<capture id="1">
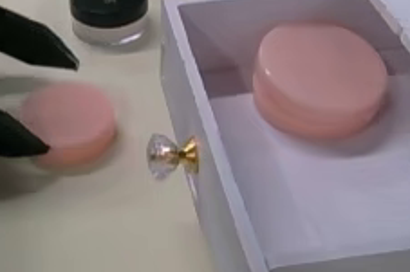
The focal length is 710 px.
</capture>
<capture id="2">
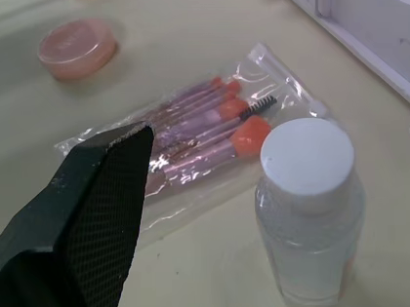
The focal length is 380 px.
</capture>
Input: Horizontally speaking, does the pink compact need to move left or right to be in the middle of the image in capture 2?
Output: Right
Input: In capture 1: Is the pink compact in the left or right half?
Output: Right
